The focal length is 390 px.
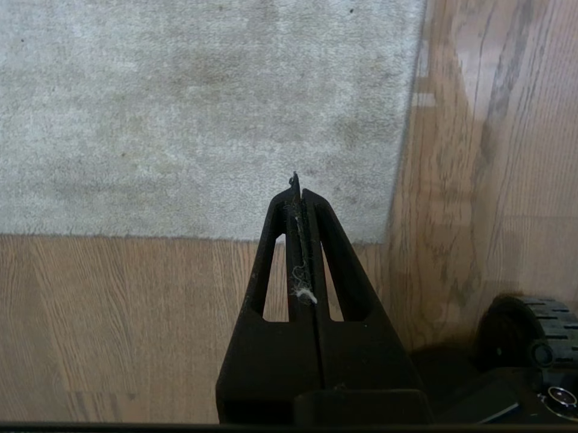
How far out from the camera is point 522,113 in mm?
473

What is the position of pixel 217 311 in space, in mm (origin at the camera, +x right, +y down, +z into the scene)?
(-106, 139, 554)

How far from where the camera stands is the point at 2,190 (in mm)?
472

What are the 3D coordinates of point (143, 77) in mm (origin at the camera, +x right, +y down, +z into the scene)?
(-166, -158, 431)

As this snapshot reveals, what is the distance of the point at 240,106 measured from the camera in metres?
0.448

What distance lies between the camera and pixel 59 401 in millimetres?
613

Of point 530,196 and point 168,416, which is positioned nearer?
point 530,196

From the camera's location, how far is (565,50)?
0.450 metres

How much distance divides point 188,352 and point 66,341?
190 millimetres

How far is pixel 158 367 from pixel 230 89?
1.407 feet

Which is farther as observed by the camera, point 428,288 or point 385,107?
point 428,288

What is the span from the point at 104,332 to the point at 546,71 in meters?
0.672

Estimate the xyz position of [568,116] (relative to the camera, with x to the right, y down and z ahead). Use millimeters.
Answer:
(327, -118, 476)

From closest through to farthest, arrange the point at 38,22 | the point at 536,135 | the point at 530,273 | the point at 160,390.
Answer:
1. the point at 38,22
2. the point at 536,135
3. the point at 530,273
4. the point at 160,390

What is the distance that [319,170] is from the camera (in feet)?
1.552

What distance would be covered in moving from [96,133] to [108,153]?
0.027 meters

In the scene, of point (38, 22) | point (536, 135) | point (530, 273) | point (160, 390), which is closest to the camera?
point (38, 22)

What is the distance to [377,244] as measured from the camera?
52.7 cm

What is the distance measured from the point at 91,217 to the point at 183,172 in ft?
0.453

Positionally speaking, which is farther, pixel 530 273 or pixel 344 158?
pixel 530 273

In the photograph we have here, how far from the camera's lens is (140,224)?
1.613ft

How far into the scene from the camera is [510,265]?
0.544 m

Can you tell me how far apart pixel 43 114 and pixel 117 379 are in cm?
41.3
